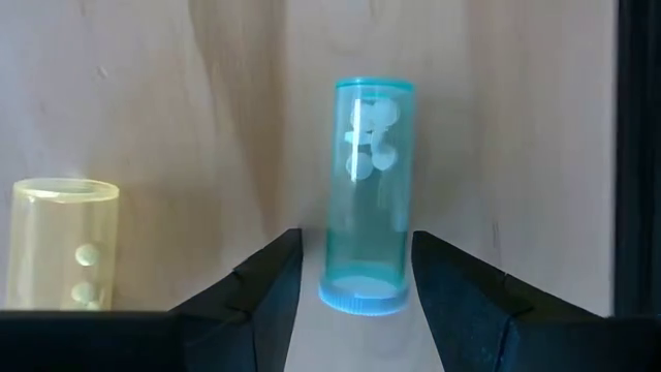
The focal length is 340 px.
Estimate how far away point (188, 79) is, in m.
0.10
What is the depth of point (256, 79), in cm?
10.2
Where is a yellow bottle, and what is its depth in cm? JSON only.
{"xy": [65, 207], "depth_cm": 10.1}
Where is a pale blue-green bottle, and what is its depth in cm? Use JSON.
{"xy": [364, 287], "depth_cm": 9.7}
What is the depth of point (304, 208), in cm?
11.1
